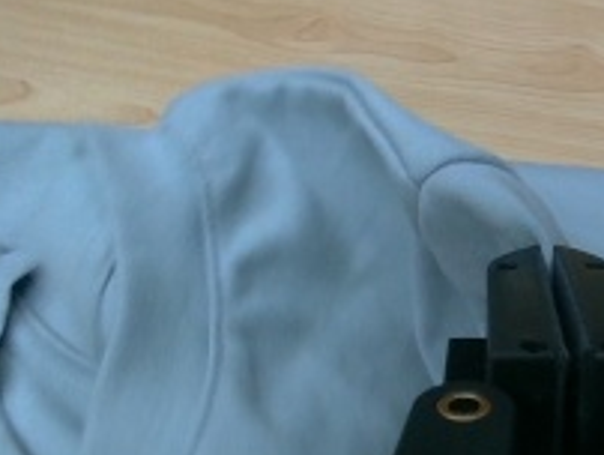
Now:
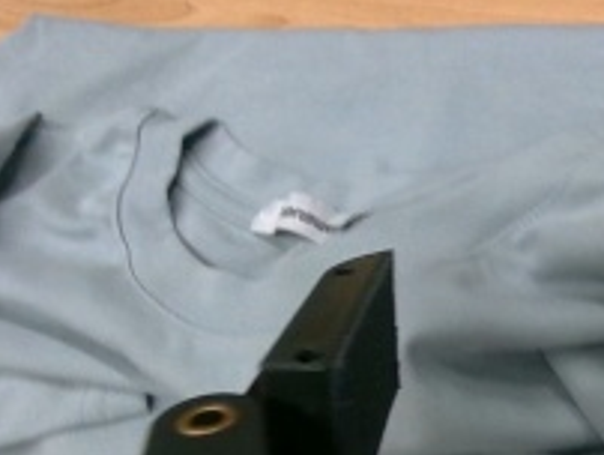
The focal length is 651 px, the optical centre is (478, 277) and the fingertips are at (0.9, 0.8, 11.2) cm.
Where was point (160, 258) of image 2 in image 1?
out of view
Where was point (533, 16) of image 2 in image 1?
[452, 127]
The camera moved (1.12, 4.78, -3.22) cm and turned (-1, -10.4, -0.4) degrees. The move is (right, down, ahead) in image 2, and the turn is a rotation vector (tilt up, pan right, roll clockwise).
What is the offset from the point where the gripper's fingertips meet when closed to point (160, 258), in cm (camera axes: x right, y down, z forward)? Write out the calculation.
Match in image 1: out of view, so can't triangulate
Depth by eye ≈ 21.1 cm
Right of the camera = (x - centre x) × depth / focal length = (160 - 478) × 21.1 / 651 = -10.3 cm
Down from the camera = (y - centre y) × depth / focal length = (258 - 277) × 21.1 / 651 = -0.6 cm
Offset = (right, down, depth) - fingertips = (-10.3, -0.6, 21.1) - (0.9, 0.8, 11.2) = (-11.2, -1.4, 9.9) cm
Between the fingers? no
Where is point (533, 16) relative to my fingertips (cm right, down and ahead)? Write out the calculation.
Match in image 1: (452, 127)
Lens distortion: small
Corrected for the turn = (452, 127) rotated by (1, 10.4, 0.4) degrees = (572, 114)
Disparity in y = 114 - 16 = 98 px
Pixels from centre = 114 - 277 = -163 px
Depth = (focal length × move down - pixels from centre × move ahead) / disparity = (651 × 4.78 - (-163) × (-3.22)) / 98 = (3111.78 - 524.86) / 98 = 2586.92 / 98 = 26.4 cm
Right of the camera = (x - centre x) × depth / focal length = (533 - 478) × 26.4 / 651 = 2.2 cm
Down from the camera = (y - centre y) × depth / focal length = (16 - 277) × 26.4 / 651 = -10.6 cm
Offset = (right, down, depth) - fingertips = (2.2, -10.6, 26.4) - (0.9, 0.8, 11.2) = (1.3, -11.4, 15.2) cm
Between the fingers? no
